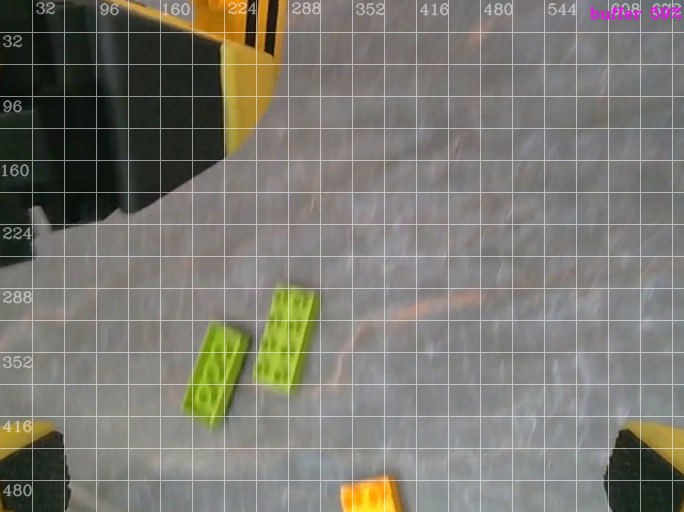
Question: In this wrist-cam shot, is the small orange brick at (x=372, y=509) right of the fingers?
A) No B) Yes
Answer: B)

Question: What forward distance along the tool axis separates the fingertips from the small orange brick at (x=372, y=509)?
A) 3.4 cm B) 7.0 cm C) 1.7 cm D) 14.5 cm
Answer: D)

